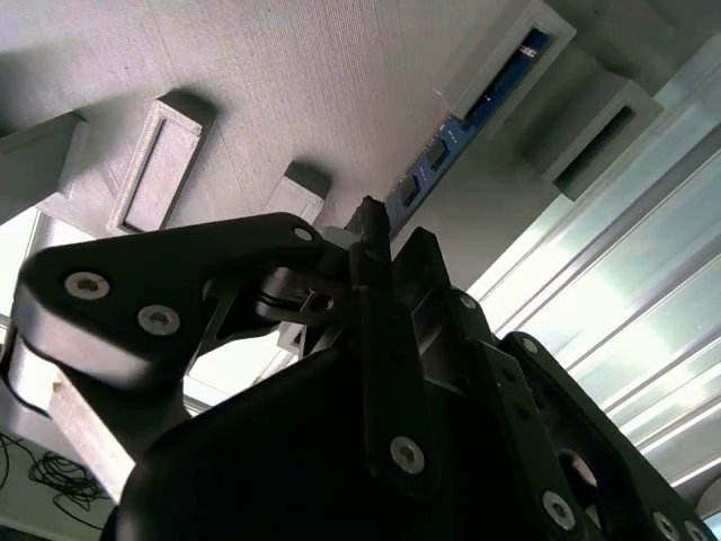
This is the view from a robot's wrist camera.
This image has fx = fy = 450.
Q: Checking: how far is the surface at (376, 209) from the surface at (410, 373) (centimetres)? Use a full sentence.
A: Measured point to point, the surface at (376, 209) and the surface at (410, 373) are 7.1 cm apart.
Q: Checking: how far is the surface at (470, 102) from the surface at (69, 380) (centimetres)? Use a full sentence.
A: Measured point to point, the surface at (470, 102) and the surface at (69, 380) are 11.7 cm apart.
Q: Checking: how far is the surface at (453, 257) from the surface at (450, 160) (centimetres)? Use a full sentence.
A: Measured point to point, the surface at (453, 257) and the surface at (450, 160) are 5.8 cm apart.
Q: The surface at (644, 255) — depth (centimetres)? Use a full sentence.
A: In this image, the depth of the surface at (644, 255) is roughly 18.6 cm.
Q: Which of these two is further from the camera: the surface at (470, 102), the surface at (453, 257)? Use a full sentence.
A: Of the surface at (470, 102) and the surface at (453, 257), the one farther from the camera is the surface at (453, 257).
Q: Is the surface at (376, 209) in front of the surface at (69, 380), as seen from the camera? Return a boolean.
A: False
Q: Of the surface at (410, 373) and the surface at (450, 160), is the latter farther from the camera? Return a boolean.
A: True
